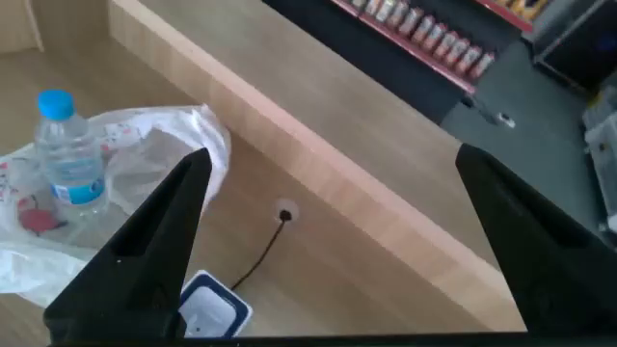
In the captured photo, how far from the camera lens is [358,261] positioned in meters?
0.578

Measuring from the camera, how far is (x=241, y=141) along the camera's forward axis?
0.640 meters

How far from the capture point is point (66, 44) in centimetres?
60.7

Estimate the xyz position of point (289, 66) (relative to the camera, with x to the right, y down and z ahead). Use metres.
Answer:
(-0.024, -0.152, 0.447)

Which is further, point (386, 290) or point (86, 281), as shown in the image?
point (386, 290)

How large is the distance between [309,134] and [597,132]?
340.8 centimetres

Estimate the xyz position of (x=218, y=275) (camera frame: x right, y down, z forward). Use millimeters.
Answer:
(-137, 161, 486)

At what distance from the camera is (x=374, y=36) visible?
1.808 meters

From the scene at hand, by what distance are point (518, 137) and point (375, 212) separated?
8.304 feet

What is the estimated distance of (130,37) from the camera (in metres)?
0.637

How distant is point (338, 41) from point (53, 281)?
6.341ft

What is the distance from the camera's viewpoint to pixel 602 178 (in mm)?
2360

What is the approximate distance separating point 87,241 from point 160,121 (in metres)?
0.199

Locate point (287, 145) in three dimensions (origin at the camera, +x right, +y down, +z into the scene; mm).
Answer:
(-34, -50, 573)

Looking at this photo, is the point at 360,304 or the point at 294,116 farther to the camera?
the point at 360,304

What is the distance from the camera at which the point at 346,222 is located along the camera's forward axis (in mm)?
603

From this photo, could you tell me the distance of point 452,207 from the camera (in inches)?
14.97

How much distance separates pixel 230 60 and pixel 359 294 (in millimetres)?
431

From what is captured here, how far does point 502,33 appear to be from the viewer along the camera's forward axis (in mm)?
1637

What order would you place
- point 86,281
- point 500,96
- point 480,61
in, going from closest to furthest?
point 86,281, point 480,61, point 500,96

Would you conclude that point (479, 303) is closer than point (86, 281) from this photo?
No

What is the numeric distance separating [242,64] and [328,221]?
1.088 ft

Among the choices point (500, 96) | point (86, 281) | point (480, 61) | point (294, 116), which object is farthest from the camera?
point (500, 96)
